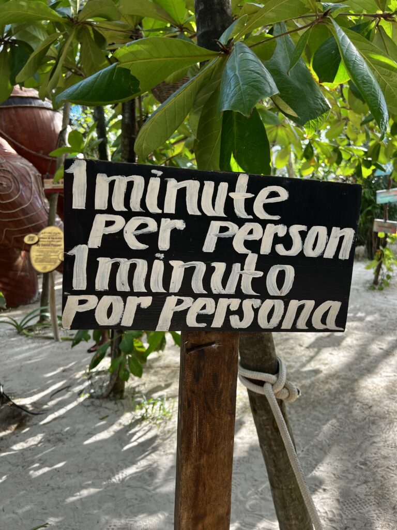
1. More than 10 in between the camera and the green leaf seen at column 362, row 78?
yes
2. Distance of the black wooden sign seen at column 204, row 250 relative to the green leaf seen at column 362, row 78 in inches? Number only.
13.1
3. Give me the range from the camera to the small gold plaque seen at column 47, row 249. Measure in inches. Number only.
105.5
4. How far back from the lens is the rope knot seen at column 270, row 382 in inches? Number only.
47.9
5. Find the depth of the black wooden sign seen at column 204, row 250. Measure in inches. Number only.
38.5
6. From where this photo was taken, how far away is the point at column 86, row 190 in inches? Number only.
36.8
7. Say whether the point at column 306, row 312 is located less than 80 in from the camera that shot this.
yes
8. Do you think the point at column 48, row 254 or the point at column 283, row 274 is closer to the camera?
point at column 283, row 274
